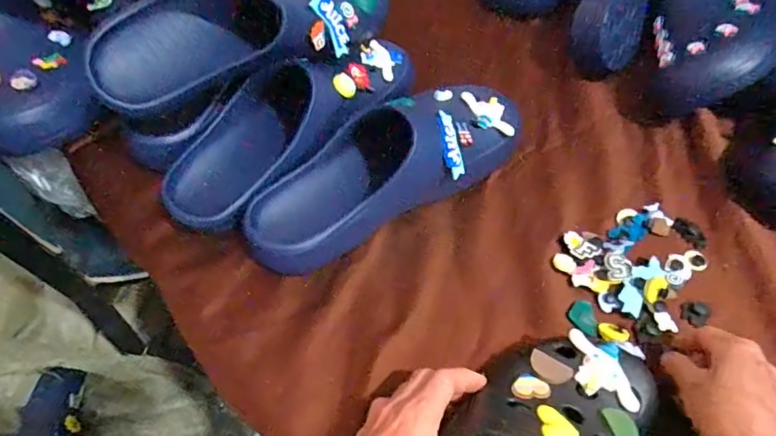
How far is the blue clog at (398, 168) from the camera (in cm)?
47.7
